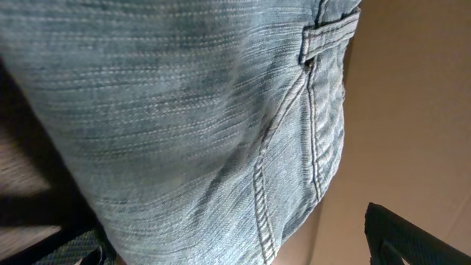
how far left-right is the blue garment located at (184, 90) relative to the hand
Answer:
left by 1.0 centimeters
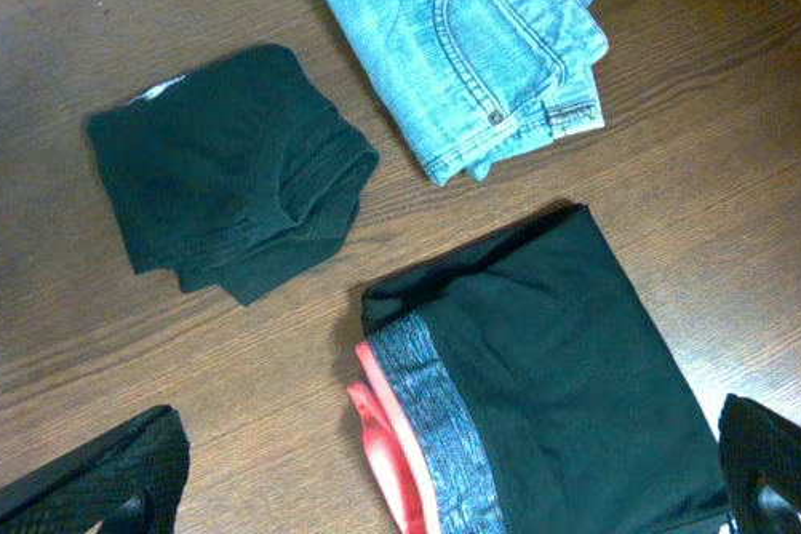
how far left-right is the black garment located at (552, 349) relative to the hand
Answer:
right by 7.6 centimeters
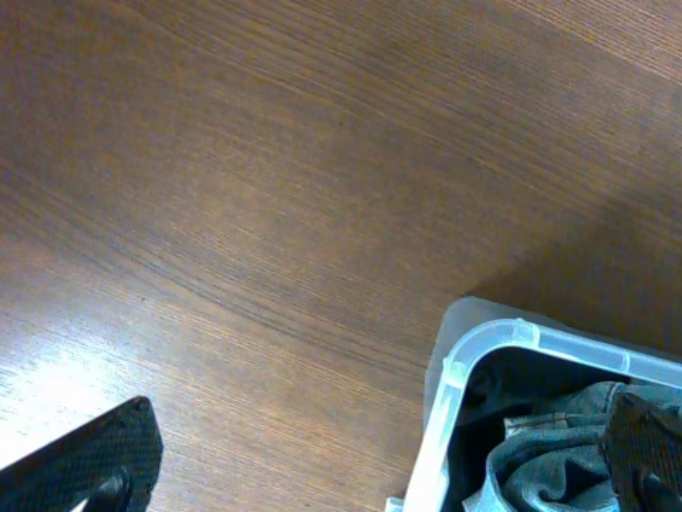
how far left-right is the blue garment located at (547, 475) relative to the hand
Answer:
right by 7.4 centimeters
